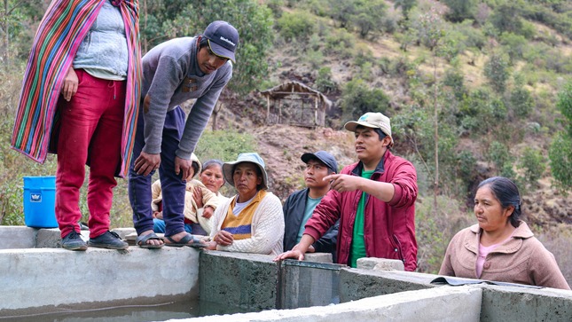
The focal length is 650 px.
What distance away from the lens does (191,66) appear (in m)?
4.43

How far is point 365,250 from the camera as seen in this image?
4516 millimetres

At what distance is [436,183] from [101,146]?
20.3m

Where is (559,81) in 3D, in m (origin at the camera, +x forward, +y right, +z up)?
(37.72, 15.82, 4.62)

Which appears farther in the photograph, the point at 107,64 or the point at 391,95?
the point at 391,95

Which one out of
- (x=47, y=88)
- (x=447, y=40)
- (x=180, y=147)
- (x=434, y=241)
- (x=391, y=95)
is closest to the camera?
(x=47, y=88)

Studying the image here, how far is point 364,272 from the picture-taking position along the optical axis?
3.72 metres

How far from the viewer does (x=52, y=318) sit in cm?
397

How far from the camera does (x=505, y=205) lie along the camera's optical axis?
4.05 meters

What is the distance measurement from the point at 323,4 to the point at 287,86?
15533 millimetres

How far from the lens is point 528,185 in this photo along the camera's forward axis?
2747cm

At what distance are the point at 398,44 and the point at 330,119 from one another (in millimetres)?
11648

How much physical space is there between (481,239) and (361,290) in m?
0.94

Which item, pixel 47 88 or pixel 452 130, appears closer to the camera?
pixel 47 88

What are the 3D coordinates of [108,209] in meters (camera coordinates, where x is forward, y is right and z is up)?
(4.26, -1.16, -0.32)

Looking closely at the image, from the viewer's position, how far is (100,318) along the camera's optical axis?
4.10 m

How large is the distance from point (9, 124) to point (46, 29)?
7.50 metres

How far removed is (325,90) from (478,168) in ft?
30.4

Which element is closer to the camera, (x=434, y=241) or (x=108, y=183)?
(x=108, y=183)

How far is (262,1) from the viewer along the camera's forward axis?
38.8 metres

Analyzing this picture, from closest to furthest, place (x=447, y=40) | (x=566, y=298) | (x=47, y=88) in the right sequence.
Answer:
(x=566, y=298) → (x=47, y=88) → (x=447, y=40)

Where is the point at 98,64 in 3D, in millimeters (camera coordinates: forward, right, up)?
(3984, -1145, 591)

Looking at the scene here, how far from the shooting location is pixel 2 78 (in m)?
12.0
